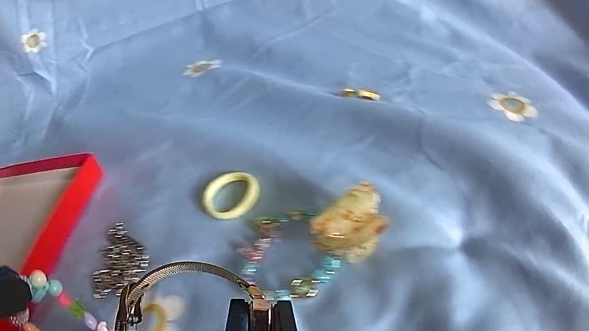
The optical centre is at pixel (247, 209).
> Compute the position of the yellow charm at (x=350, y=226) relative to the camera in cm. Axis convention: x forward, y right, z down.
(17.8, 4.8, 0.5)
